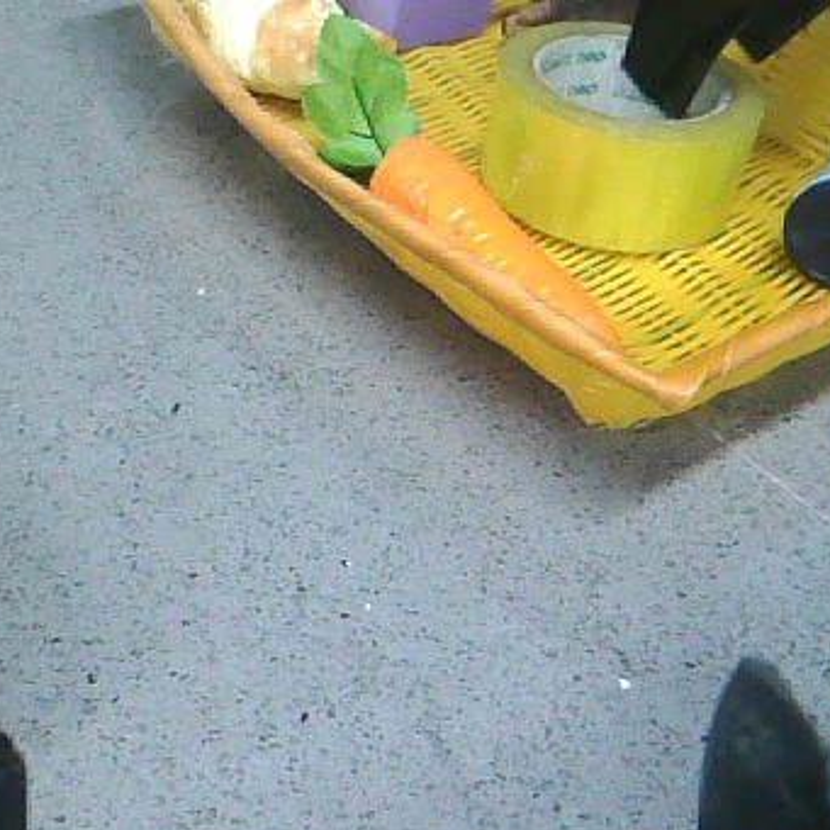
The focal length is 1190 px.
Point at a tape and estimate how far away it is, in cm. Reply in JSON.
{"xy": [587, 164], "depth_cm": 46.6}
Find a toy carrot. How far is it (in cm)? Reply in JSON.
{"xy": [359, 108], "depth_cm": 48.3}
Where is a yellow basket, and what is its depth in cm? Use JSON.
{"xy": [716, 315], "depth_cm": 46.9}
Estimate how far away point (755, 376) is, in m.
0.434
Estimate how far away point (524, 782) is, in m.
0.328
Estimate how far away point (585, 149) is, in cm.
46.3
